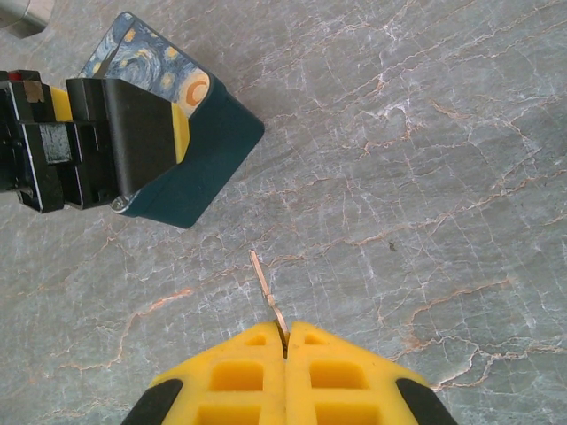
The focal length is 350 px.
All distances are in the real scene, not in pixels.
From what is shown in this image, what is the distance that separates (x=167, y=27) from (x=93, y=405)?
421 mm

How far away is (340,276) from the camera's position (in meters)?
0.246

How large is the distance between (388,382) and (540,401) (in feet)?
0.585

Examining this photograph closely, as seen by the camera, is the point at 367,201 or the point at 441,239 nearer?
the point at 441,239

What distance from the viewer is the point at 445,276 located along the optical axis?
0.706 feet

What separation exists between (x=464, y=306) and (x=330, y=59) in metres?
0.217

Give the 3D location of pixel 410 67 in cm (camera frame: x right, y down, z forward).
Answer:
(9.3, -10.7, 25.9)

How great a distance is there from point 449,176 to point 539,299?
0.088 metres

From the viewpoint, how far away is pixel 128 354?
322mm

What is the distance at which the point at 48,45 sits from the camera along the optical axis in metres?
0.565

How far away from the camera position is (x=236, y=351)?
0.074 meters

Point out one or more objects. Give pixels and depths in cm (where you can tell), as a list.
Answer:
- key (266, 288)
- blue-and-yellow starry-print box (199, 133): 26.2 cm

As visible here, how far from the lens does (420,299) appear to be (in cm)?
21.9

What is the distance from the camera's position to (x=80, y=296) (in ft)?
1.227

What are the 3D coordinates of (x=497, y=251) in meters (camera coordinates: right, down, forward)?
(0.126, 0.025, 0.205)

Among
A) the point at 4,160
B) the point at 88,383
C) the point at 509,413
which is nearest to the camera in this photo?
the point at 4,160

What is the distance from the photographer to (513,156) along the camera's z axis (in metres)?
0.213

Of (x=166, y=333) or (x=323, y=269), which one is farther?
(x=166, y=333)
